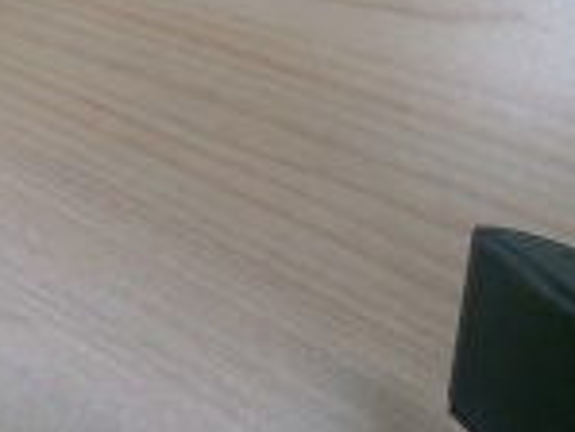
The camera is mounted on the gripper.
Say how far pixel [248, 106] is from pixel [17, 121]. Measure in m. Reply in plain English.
The 3D distance between pixel [248, 106] and pixel [17, 121] comes to 0.040 meters.
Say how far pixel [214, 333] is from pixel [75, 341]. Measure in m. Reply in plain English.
The 3D distance between pixel [214, 333] and pixel [75, 341] comes to 0.020 meters.
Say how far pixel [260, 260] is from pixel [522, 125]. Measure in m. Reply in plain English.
The 3D distance between pixel [260, 260] and pixel [522, 125] comes to 0.053 meters.
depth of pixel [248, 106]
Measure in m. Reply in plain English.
From the viewpoint of this photo, pixel [248, 106] is 0.148 meters away.
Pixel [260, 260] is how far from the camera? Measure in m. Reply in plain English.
Relative to the camera, pixel [260, 260] sits at a depth of 0.131 meters.
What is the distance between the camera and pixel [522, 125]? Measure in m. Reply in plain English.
The estimated depth of pixel [522, 125] from the camera is 0.153 meters.
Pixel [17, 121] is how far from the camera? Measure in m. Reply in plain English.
From the viewpoint of this photo, pixel [17, 121] is 0.139 meters away.
